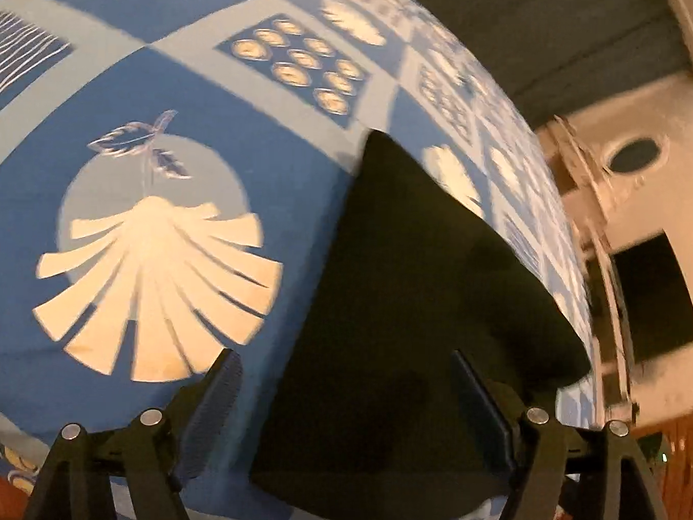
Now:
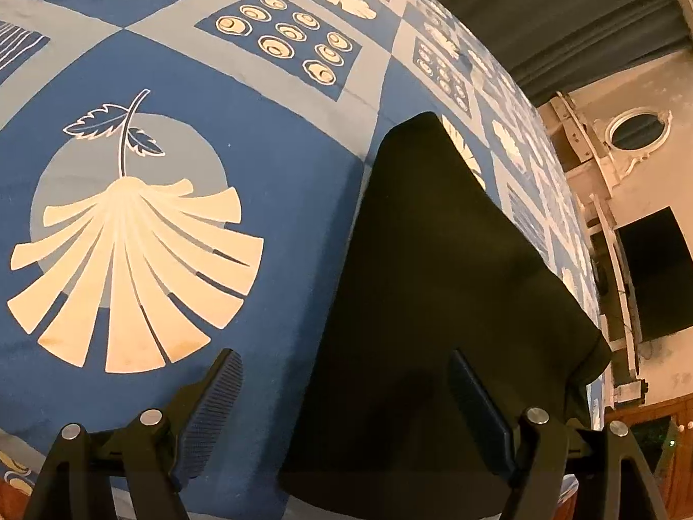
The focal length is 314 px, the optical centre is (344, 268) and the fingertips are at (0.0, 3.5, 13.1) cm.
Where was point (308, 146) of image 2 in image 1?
[320, 175]
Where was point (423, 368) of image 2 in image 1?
[416, 371]
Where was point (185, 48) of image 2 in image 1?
[205, 70]
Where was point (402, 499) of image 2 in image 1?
[397, 501]
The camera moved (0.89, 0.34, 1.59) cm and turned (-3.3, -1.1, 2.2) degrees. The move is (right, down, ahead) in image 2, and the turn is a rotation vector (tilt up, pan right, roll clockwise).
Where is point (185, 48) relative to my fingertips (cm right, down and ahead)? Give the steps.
In image 1: (205, 70)
Lens distortion: too large to triangulate
Depth ≈ 16.4 cm
Right of the camera ≈ -11.6 cm
Down from the camera ≈ -16.0 cm
Offset = (right, down, depth) - fingertips = (-11.6, -16.0, 16.4) - (0.0, 3.5, 13.1) = (-11.6, -19.5, 3.3) cm
Would the fingertips close on that exact spot? no
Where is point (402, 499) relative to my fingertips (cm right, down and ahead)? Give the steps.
In image 1: (397, 501)
Lens distortion: too large to triangulate
Depth ≈ 12.4 cm
Right of the camera ≈ 2.9 cm
Down from the camera ≈ 11.6 cm
Offset = (right, down, depth) - fingertips = (2.9, 11.6, 12.4) - (0.0, 3.5, 13.1) = (2.9, 8.1, -0.7) cm
Would the fingertips close on that exact spot? no
